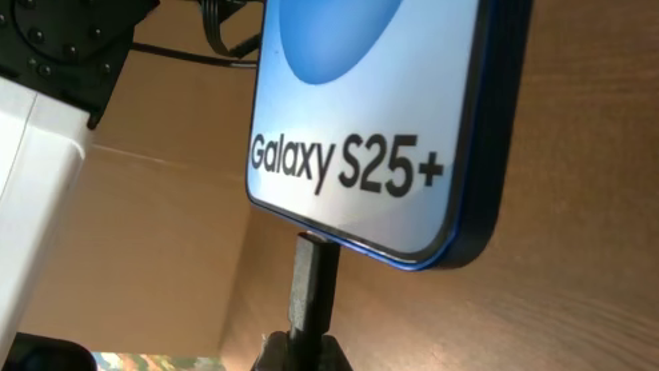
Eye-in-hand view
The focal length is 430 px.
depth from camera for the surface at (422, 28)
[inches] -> 2.5 in
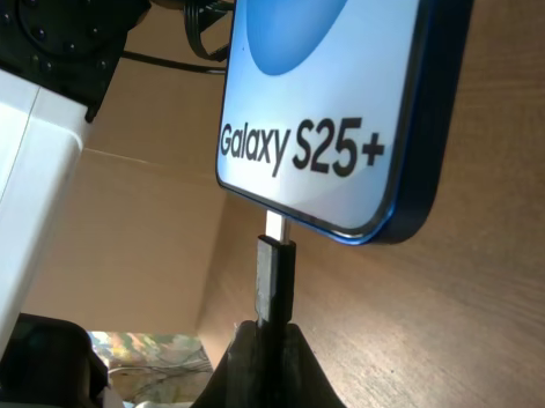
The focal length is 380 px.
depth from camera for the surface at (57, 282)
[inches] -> 31.9 in
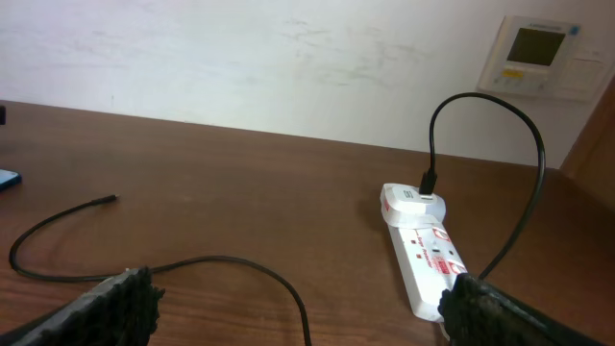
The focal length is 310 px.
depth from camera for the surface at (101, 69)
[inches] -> 22.5 in
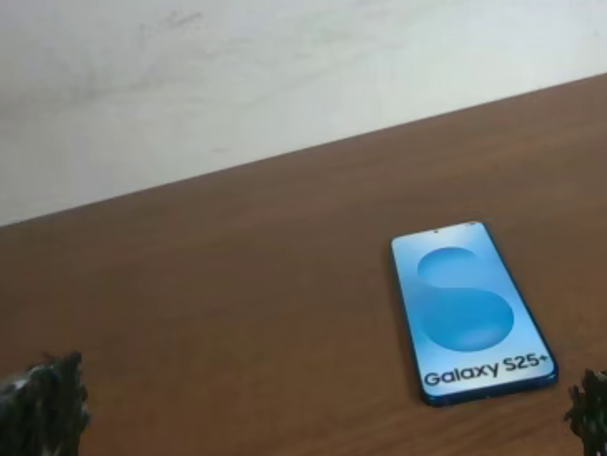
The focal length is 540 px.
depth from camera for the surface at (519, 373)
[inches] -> 11.4 in
